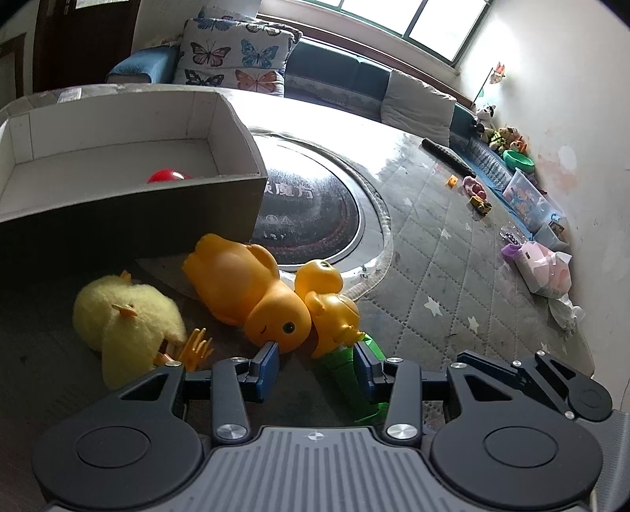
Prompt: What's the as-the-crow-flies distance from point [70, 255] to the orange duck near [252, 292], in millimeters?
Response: 141 millimeters or so.

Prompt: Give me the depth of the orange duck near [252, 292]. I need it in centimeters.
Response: Estimated at 17.6 centimeters.

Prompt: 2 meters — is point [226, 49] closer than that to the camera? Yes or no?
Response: Yes.

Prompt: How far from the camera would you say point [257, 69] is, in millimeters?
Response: About 1232 millimeters from the camera.

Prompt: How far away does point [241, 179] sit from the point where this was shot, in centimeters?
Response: It's 18.9 centimeters away.

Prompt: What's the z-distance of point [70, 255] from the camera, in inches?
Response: Estimated at 6.0 inches.

